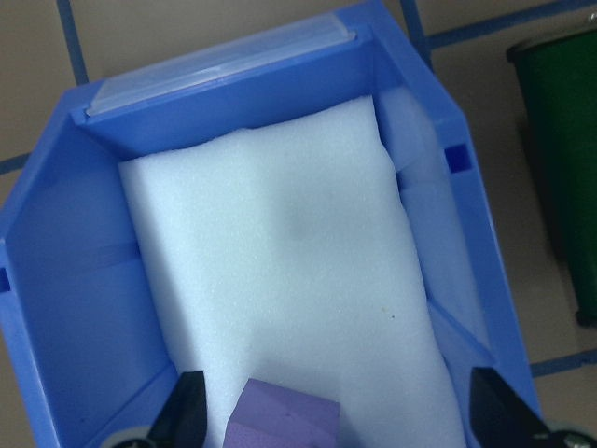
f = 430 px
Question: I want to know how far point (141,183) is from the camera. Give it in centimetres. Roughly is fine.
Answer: 28 centimetres

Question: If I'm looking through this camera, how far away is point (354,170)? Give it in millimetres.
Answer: 266 millimetres

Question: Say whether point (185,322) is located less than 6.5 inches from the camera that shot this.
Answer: No

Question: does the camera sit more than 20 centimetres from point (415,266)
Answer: Yes

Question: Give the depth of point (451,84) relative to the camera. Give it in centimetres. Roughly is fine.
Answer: 29 centimetres

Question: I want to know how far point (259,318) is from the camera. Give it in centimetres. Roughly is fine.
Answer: 27 centimetres

